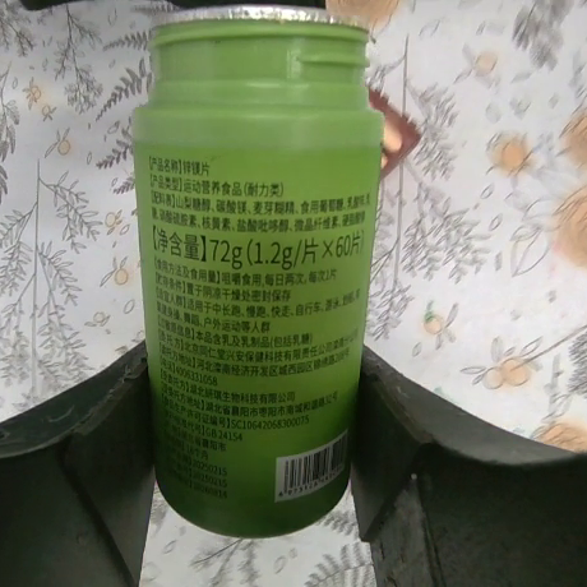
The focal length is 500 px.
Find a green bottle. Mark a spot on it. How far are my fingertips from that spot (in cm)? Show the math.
Where the fingertips would meet: at (253, 350), depth ≈ 14.9 cm
Green bottle: at (259, 130), depth ≈ 7.8 cm
Forward = object depth - fingertip depth = 7.8 - 14.9 = -7.1 cm
Right of the fingertips ≈ 0.2 cm
Down from the fingertips ≈ -4.3 cm
Distance = √(forward² + right² + down²) = √((-7.1)² + 0.2² + (-4.3)²) = 8.3 cm
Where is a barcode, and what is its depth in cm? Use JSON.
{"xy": [304, 472], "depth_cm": 10.3}
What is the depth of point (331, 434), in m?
0.104
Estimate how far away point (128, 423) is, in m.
0.101
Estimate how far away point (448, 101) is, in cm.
24.9
